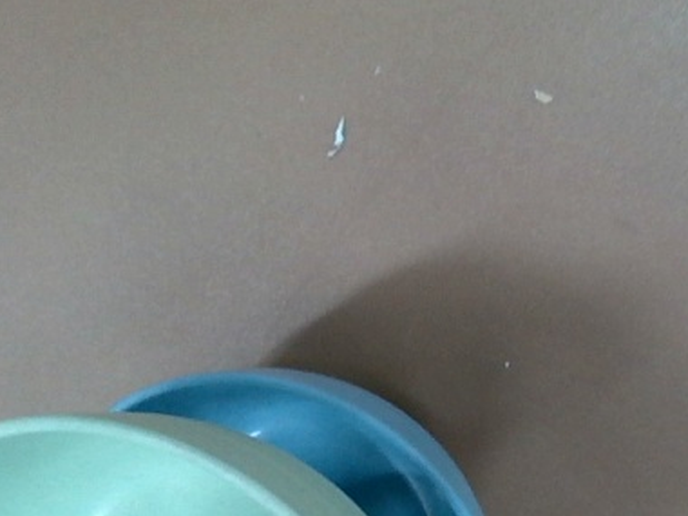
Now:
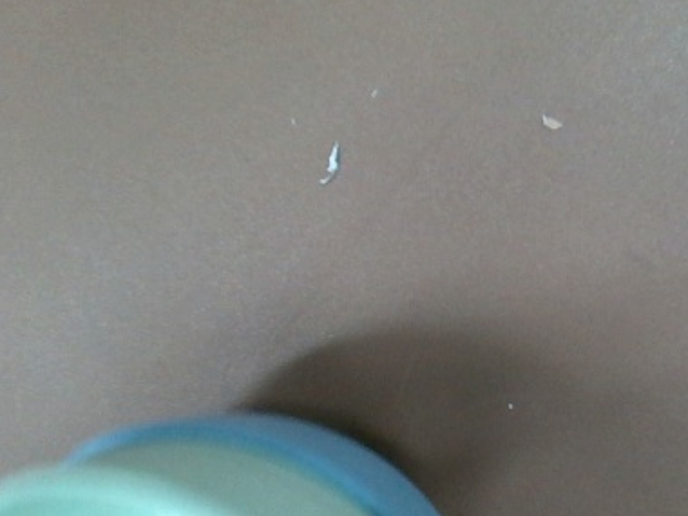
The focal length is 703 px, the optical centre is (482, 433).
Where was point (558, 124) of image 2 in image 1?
[549, 97]
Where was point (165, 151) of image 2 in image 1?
[181, 126]
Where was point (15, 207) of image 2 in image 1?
[38, 181]
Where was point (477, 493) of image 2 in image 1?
[476, 447]
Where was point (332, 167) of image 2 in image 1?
[338, 140]
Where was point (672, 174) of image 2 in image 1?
[655, 144]
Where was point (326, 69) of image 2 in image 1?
[332, 48]
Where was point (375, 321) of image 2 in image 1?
[380, 285]
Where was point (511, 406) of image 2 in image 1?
[508, 364]
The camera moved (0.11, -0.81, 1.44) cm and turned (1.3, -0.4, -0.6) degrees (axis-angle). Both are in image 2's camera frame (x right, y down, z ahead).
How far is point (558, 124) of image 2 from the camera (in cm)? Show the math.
In image 1: (549, 97)
Lens distortion: small
Corrected for the turn = (549, 97) rotated by (-1.3, 0.4, 0.6) degrees = (557, 117)
Disparity in y = 117 − 124 = -7 px, too small to triangulate
Depth by eye ≈ 16.9 cm
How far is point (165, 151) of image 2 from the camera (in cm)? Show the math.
In image 1: (181, 126)
Lens distortion: small
Corrected for the turn = (181, 126) rotated by (-1.3, 0.4, 0.6) degrees = (193, 143)
Disparity in x = 193 − 165 = 28 px
Pixels from centre = 193 − 482 = -289 px
Depth = (focal length × move right − pixels from centre × move ahead) / disparity = (703 × 0.11 − (-289) × 1.44) / 28 = (77.33 − (-416.16)) / 28 = 493.49 / 28 = 17.6 cm
